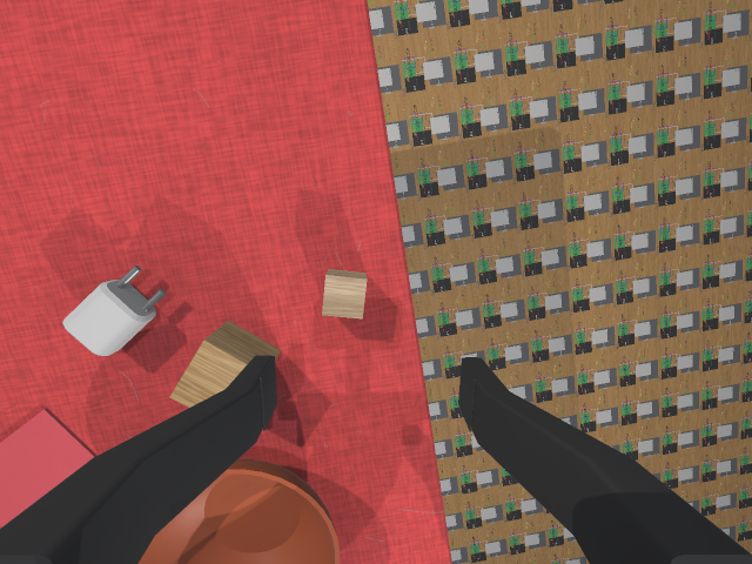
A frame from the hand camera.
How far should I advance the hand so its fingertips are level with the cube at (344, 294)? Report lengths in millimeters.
around 63 millimetres
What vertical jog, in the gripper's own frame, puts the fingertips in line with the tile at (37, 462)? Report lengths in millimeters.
96 millimetres down
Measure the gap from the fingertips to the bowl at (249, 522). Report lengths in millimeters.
around 184 millimetres
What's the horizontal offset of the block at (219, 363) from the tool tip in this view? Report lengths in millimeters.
81 millimetres left
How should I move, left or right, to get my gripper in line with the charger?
left
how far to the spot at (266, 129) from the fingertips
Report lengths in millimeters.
around 157 millimetres
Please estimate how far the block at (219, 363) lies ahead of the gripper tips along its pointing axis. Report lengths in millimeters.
around 43 millimetres
